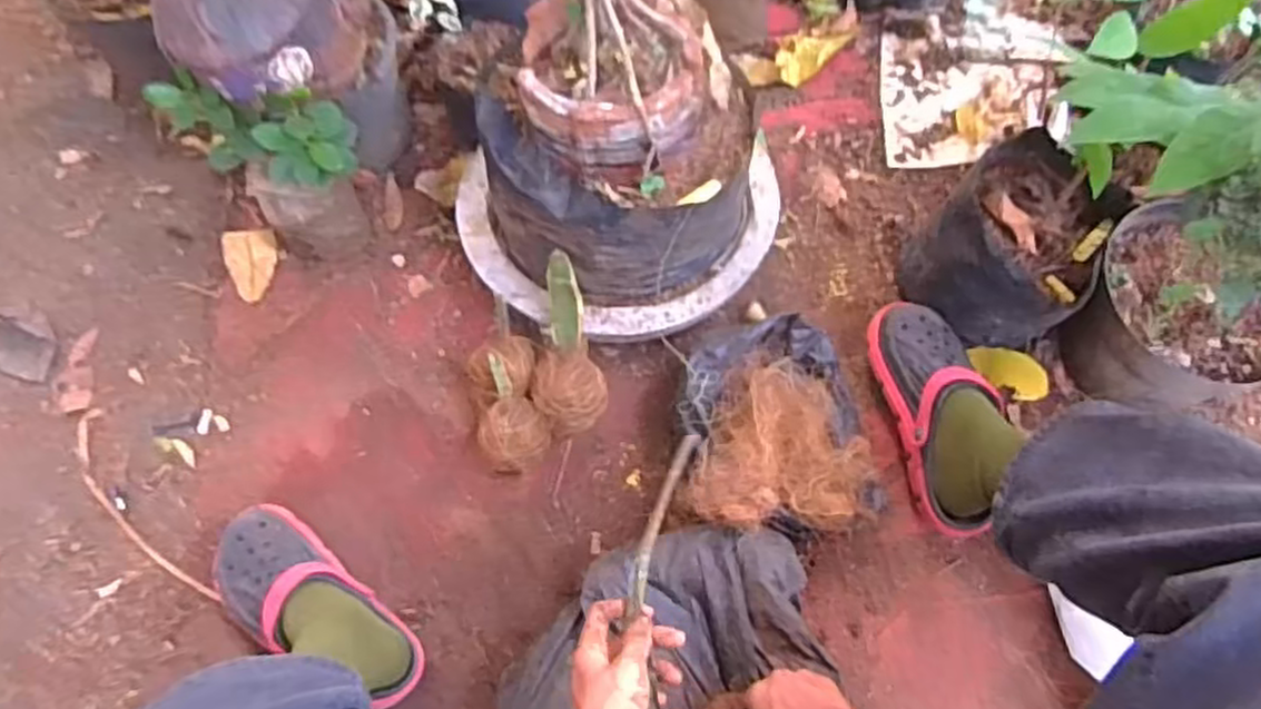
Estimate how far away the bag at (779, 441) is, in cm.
86.8
